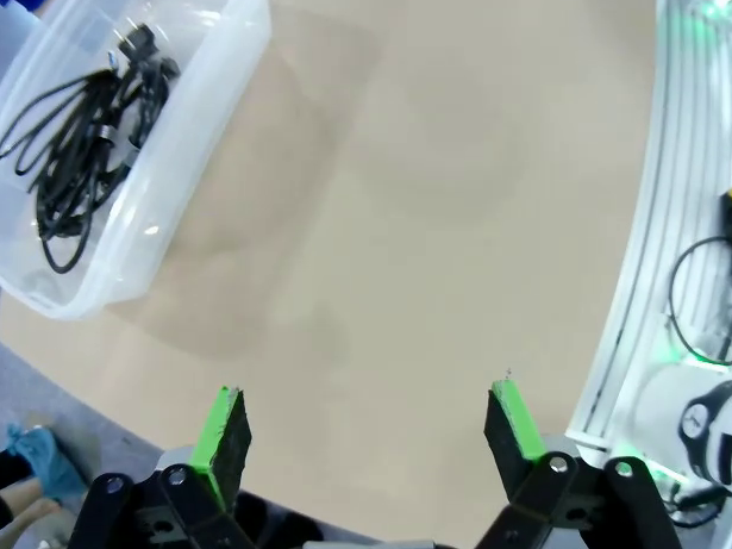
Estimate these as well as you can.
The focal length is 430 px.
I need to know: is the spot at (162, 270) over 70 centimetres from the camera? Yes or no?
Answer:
No.
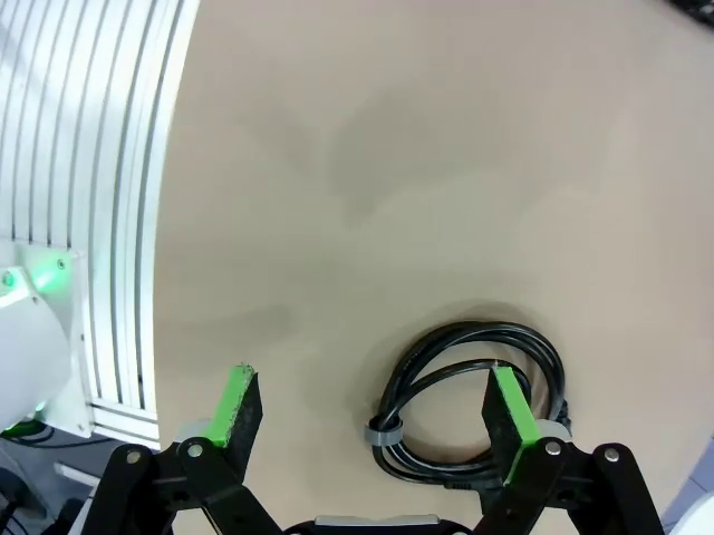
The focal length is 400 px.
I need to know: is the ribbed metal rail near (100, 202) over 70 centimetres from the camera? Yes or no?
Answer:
No.
